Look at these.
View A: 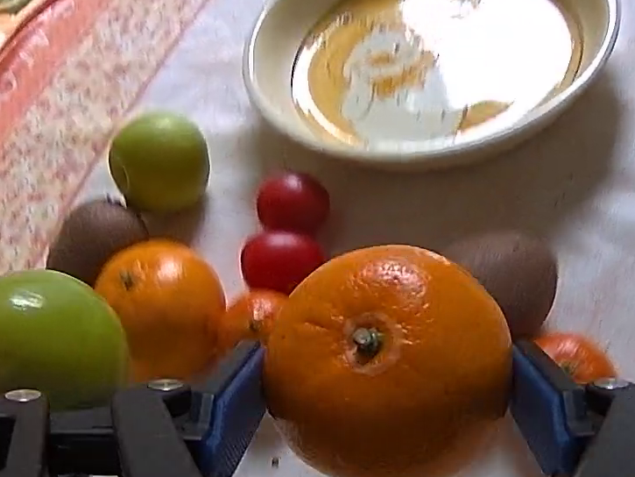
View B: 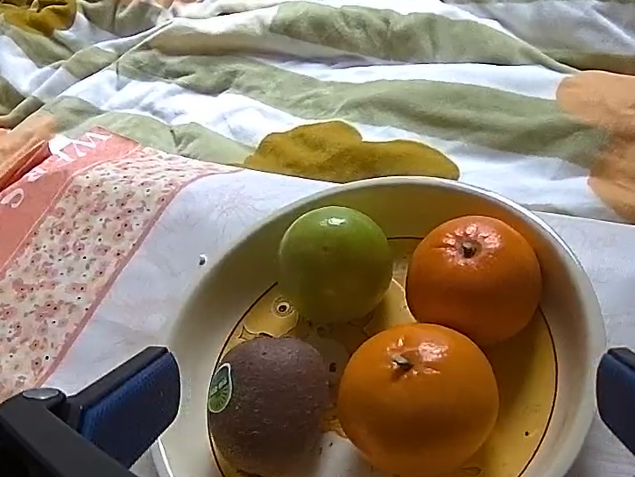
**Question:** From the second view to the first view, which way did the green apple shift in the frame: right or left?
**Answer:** Left.

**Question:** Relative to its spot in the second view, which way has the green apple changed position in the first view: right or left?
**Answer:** Left.

